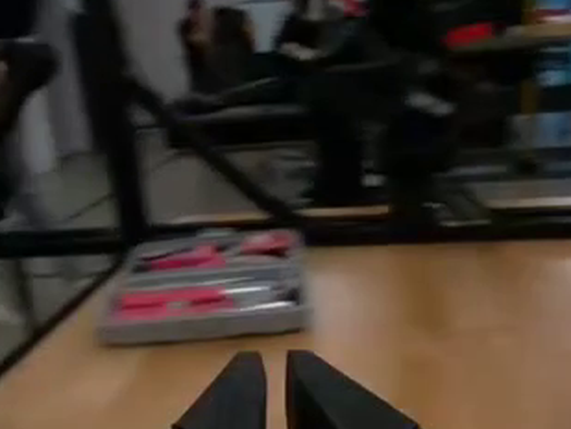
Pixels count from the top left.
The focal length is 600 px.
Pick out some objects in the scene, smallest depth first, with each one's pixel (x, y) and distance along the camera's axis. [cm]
- red tool: [206, 300]; 57.6 cm
- gray tool tray: [289, 274]; 60.9 cm
- red tool: [206, 256]; 69.6 cm
- red tool: [272, 243]; 70.6 cm

